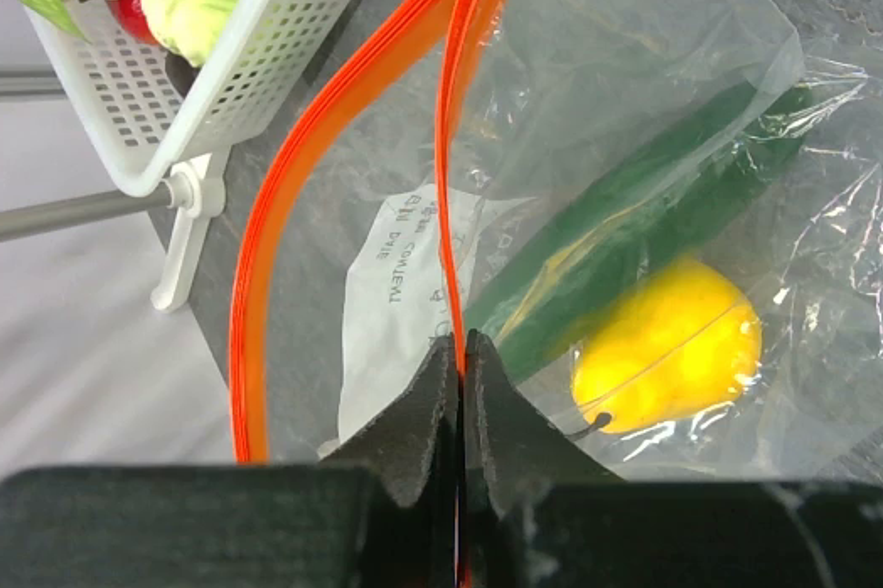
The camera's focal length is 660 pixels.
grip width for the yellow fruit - 0.077 meters.
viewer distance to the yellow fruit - 0.246 meters.
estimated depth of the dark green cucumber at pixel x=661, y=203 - 0.241 meters.
